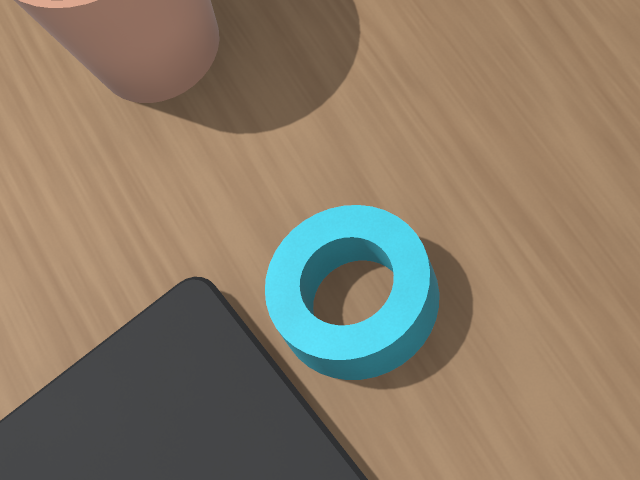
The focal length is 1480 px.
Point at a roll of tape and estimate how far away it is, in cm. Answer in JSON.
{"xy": [335, 249], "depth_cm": 50.4}
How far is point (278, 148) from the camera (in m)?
0.542
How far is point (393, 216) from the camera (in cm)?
49.7
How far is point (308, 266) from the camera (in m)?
0.500
